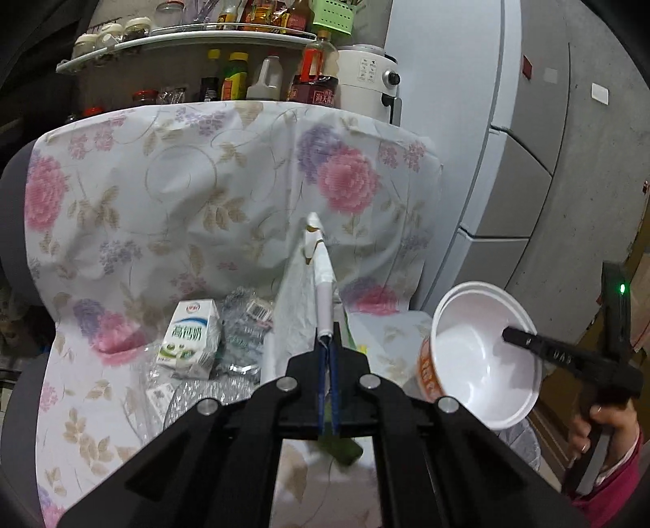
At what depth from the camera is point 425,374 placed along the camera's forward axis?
177 mm

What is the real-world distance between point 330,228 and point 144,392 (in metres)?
0.365

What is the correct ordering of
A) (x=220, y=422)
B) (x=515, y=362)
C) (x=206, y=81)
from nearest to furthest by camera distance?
1. (x=220, y=422)
2. (x=515, y=362)
3. (x=206, y=81)

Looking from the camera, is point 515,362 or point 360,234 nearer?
point 515,362

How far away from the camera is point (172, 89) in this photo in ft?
1.553

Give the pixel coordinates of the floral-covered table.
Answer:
(102, 427)

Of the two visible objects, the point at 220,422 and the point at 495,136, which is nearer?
the point at 220,422

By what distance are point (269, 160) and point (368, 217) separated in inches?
7.37

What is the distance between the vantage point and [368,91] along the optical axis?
534 millimetres

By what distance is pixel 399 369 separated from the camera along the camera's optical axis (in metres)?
0.357

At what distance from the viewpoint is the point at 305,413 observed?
0.222 feet

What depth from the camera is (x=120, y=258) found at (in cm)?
24.9

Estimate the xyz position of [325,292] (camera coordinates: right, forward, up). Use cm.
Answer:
(0.0, 11.7, -0.8)

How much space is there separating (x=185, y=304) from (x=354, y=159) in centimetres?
33.9

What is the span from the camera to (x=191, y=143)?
0.253 meters

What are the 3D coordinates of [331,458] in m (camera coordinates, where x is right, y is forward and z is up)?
(0.007, 0.223, -0.204)

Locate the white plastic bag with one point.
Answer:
[303, 325]

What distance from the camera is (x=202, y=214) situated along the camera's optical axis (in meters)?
0.288

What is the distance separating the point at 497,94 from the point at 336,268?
0.539 m
